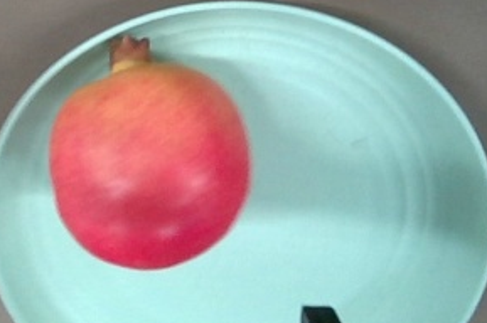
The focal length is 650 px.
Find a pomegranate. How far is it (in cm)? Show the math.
Location: (150, 153)
Opposite edges: (93, 254), (203, 73)
Apparent span = sqrt((203 - 93)^2 + (254 - 73)^2) = 212 px
Actual span ≈ 8.3 cm
Depth = focal length * actual span / apparent span = 650 * 8.3 / 212 = 25.4 cm
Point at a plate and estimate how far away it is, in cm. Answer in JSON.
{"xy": [368, 221], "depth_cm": 30.6}
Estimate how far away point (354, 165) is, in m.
0.30
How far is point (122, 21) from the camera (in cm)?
29.2
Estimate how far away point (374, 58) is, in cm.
27.4
